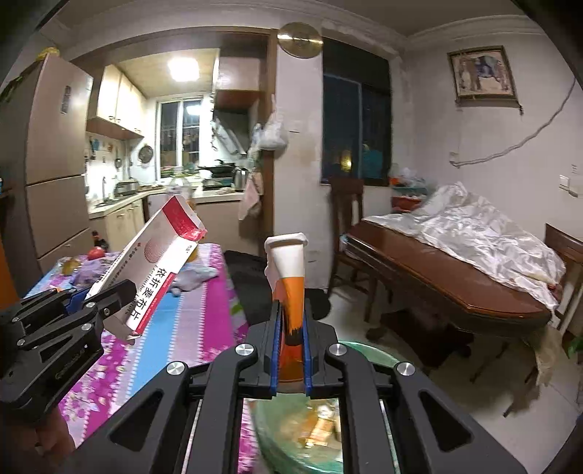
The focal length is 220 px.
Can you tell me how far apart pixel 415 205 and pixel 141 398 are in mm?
1945

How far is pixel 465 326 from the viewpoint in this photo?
41.0 centimetres

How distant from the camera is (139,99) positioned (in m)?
2.041

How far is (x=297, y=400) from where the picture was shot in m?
0.343

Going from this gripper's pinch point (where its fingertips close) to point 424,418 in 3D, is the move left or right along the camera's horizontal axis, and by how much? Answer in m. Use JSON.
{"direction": "right", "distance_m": 0.035}

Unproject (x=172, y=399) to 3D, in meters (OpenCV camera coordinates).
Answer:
(-0.034, 0.042, 0.046)

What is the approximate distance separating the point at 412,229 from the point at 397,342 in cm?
76.9

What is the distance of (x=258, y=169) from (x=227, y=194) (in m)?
0.378

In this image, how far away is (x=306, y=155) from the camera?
4.956ft

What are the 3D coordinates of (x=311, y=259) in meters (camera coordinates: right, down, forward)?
(0.167, 0.078, 1.813)

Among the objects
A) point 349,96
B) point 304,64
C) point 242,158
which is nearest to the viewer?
point 304,64

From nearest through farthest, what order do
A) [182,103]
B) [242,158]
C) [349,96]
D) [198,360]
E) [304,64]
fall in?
[198,360] < [304,64] < [349,96] < [242,158] < [182,103]

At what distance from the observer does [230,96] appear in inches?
60.86

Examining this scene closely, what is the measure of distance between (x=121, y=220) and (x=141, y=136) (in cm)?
179.7

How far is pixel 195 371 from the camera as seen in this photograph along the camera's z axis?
0.065m

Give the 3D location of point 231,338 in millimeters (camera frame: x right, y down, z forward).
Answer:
(-110, 163, 380)

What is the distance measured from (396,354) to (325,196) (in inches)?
48.58

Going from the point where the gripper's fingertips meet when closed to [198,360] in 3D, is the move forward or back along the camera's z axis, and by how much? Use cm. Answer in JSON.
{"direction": "forward", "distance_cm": 18.8}

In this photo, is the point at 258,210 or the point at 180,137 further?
the point at 180,137

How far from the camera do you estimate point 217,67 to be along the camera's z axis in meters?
1.319

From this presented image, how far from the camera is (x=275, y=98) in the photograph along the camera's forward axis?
4.192ft

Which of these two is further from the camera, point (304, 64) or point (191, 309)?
point (304, 64)

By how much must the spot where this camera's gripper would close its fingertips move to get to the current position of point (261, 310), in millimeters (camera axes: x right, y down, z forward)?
(-179, 335, 1184)

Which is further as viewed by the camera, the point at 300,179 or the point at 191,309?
the point at 300,179

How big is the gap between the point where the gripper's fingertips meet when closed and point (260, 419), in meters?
0.211

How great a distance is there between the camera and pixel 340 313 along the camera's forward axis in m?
1.620

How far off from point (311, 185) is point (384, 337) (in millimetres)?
1184
